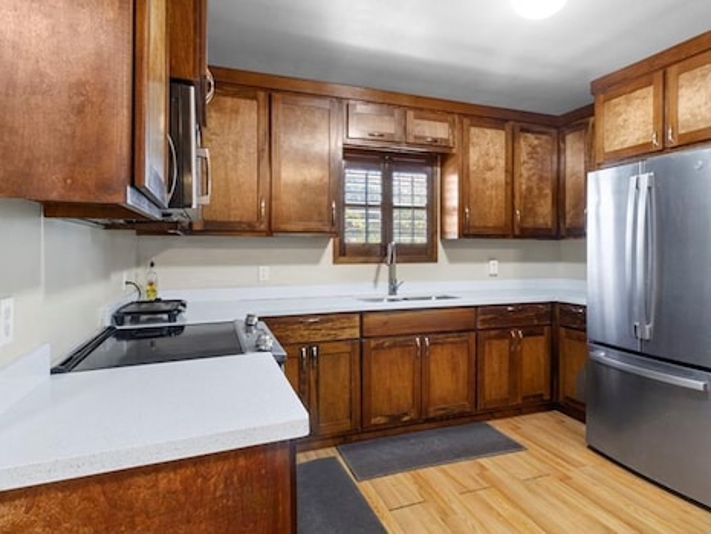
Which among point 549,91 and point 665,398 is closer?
point 665,398

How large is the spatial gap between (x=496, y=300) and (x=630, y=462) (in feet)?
4.11

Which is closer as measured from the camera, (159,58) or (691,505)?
(159,58)

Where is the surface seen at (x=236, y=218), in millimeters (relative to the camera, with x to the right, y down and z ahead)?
(-738, -307, 2976)

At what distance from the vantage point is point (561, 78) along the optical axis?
115 inches

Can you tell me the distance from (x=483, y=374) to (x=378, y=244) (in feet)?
4.06

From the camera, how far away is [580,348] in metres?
3.14

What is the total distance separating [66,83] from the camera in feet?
2.81

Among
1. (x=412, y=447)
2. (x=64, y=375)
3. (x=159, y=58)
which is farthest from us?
(x=412, y=447)

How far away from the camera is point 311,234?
3.15 m

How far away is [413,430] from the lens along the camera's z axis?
10.2 feet

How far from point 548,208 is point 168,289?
9.47ft

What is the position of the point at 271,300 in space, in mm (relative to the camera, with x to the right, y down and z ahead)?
(-565, 229, 3234)

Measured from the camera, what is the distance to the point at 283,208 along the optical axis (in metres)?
3.06

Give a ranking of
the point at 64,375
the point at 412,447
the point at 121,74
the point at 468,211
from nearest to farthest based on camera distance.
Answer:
1. the point at 121,74
2. the point at 64,375
3. the point at 412,447
4. the point at 468,211

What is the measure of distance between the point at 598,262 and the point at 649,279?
0.36 m

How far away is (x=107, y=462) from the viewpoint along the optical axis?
862mm

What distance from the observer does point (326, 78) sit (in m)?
3.05

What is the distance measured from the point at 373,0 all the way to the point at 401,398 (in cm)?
229

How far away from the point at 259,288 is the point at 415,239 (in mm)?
1270

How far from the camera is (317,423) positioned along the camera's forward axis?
9.47 feet

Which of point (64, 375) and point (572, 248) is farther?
point (572, 248)

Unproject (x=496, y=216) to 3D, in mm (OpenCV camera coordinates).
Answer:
(1089, -389, 3514)
